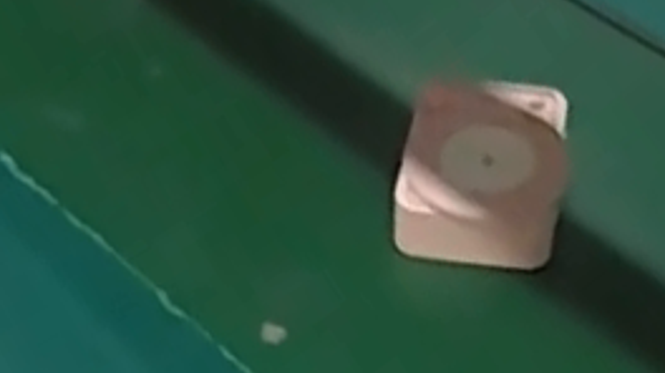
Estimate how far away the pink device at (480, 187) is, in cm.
89.4
